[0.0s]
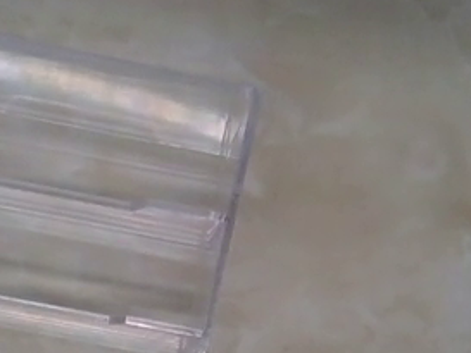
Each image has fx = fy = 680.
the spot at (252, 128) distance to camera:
24cm.
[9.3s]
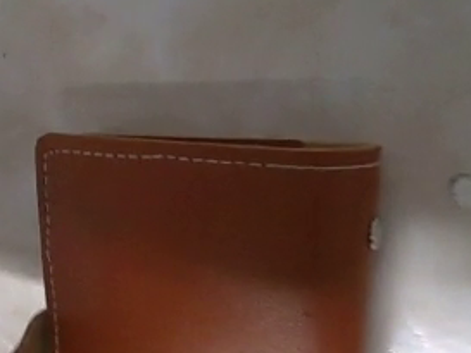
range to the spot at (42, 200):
15cm.
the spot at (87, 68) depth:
16cm.
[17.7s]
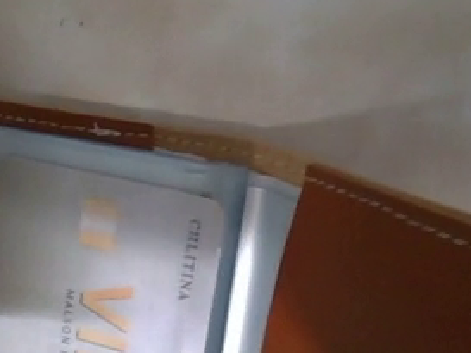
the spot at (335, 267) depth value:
13cm.
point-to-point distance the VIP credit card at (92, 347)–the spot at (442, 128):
9cm.
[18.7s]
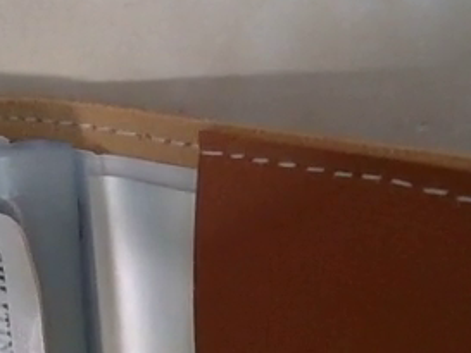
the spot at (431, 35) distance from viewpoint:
8cm.
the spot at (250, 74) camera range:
8cm.
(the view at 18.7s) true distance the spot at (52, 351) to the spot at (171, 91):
4cm.
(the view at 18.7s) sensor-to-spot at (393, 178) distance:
7cm.
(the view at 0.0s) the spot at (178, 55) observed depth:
24cm.
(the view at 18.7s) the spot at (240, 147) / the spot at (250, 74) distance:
1cm.
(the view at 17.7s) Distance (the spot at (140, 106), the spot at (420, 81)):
6cm.
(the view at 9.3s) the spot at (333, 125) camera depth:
14cm.
